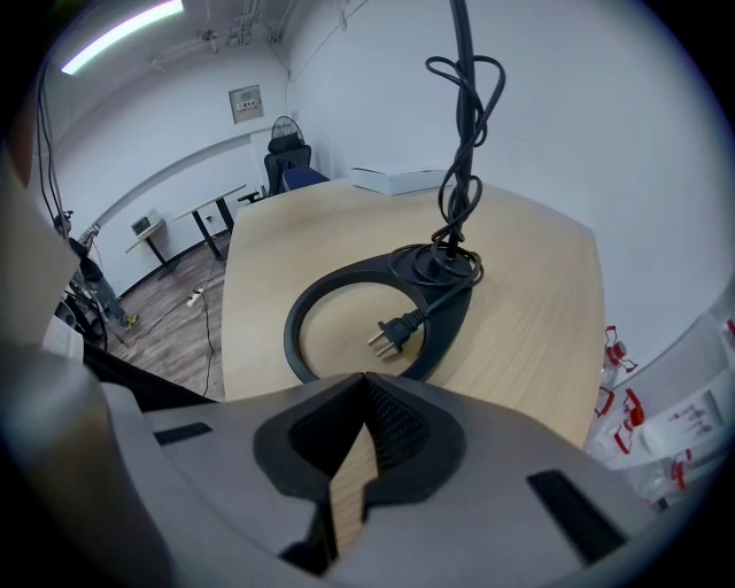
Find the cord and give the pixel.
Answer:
(462, 151)

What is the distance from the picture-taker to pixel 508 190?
0.574 meters

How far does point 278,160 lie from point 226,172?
1.590 m

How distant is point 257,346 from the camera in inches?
5.93

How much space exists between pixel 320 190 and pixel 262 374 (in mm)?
672

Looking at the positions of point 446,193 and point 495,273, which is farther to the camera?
point 446,193

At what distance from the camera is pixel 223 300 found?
0.202 m

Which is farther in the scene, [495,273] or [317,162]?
[317,162]

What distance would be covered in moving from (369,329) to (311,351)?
0.057 meters

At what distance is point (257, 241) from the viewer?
1.060 feet

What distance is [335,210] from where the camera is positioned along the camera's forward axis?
40.1 centimetres

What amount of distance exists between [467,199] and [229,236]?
3.321 meters

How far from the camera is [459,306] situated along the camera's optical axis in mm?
150

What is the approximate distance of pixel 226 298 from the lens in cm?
20.4

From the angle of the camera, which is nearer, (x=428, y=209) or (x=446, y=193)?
(x=428, y=209)

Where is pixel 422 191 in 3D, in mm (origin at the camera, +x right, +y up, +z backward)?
(170, 315, -491)

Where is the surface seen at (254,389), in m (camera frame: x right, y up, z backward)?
(-0.097, -0.085, -0.120)

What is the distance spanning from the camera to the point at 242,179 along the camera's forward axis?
6.883ft

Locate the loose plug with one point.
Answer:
[391, 335]
